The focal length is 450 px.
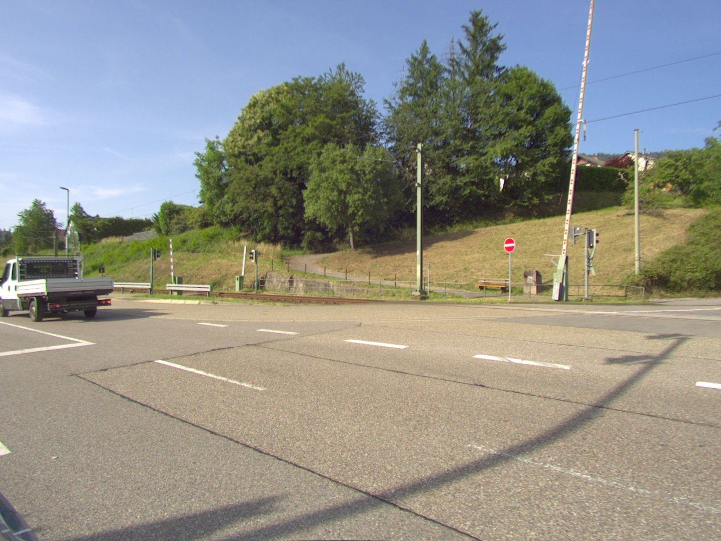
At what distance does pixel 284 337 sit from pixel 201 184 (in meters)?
41.0

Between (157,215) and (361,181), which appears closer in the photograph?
(361,181)

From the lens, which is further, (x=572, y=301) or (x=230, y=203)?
(x=230, y=203)

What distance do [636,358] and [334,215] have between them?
89.4 feet

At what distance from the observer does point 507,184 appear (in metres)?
42.3

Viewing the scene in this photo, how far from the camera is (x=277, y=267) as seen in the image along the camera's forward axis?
3580cm

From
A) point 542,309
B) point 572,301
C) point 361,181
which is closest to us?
point 542,309

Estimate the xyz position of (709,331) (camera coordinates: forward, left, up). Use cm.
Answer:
(1010, -755, -128)

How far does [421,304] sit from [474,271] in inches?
444

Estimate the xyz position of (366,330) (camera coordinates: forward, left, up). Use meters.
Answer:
(11.36, -0.13, -1.47)

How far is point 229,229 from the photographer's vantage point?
2031 inches

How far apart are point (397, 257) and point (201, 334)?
24671mm

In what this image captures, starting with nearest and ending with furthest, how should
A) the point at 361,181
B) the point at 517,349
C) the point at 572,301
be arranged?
the point at 517,349 → the point at 572,301 → the point at 361,181

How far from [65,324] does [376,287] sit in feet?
55.2

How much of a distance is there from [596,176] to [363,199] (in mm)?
31691

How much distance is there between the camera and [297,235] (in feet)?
157

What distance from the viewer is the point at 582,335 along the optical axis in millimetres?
9941

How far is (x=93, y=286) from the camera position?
46.9ft

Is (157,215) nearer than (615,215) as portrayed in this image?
No

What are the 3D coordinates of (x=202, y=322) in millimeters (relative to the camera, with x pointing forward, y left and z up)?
(14163, 5071, -1612)

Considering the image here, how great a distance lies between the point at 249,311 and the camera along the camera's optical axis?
17190 mm

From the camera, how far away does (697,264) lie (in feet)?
82.1

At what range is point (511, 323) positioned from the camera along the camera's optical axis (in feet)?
40.1
